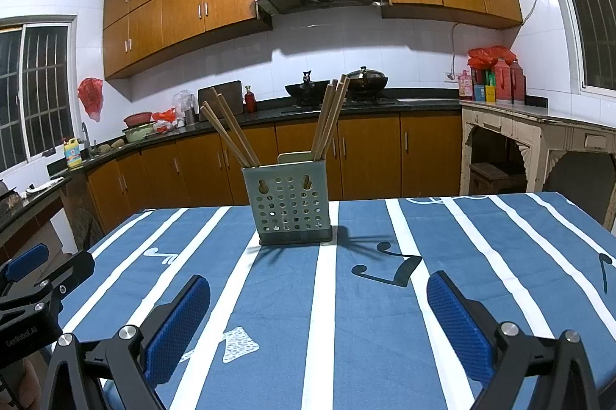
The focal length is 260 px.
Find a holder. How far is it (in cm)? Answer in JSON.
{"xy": [287, 193], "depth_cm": 41.1}
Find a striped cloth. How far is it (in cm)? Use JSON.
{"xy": [320, 363], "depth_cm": 22.7}
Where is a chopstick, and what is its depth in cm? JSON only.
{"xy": [242, 161], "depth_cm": 38.5}
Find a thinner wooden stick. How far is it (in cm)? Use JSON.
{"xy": [330, 94], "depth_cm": 32.3}
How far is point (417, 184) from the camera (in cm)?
161.0
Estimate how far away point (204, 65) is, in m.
1.935
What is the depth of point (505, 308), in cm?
24.2
